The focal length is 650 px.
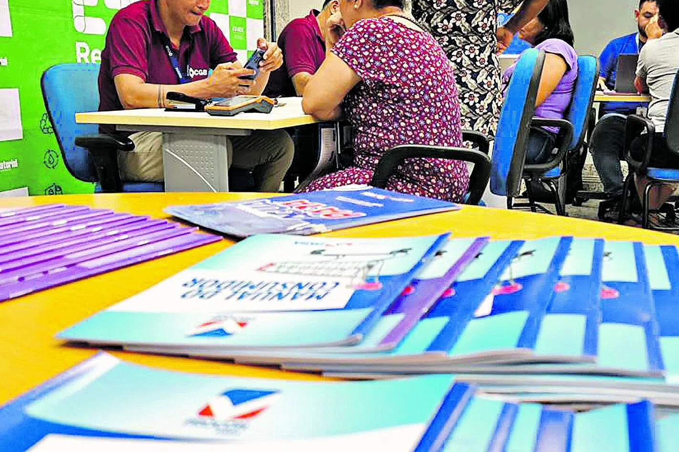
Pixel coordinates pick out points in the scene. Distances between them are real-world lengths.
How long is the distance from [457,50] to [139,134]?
1.23 meters

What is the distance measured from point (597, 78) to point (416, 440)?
152 inches

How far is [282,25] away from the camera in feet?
21.9

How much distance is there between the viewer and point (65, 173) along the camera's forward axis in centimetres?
358

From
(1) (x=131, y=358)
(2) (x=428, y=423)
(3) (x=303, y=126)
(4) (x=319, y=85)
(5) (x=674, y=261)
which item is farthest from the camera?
(3) (x=303, y=126)

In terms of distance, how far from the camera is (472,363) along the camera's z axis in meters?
0.37

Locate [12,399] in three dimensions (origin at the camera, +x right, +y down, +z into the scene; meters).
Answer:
(-0.18, 0.09, 0.37)

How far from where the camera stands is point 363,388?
0.35 m

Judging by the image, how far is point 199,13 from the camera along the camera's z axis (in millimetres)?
2720

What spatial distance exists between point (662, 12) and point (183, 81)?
2597 millimetres

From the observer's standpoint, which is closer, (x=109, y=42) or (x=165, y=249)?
(x=165, y=249)

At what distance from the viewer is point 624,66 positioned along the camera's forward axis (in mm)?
4302

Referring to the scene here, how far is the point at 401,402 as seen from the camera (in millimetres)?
323

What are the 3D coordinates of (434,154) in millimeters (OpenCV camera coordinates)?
(242, -182, 1651)

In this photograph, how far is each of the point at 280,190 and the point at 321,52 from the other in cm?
110

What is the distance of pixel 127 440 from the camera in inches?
12.3

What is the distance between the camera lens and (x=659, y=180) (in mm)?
3159

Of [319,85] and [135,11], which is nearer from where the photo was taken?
[319,85]

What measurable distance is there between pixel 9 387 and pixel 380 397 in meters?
0.22

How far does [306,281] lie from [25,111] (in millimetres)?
3147

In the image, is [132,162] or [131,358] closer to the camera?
[131,358]

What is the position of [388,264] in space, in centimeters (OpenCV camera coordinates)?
(4, 3, 55)

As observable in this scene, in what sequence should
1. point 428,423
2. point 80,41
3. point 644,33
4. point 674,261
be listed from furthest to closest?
point 644,33 → point 80,41 → point 674,261 → point 428,423
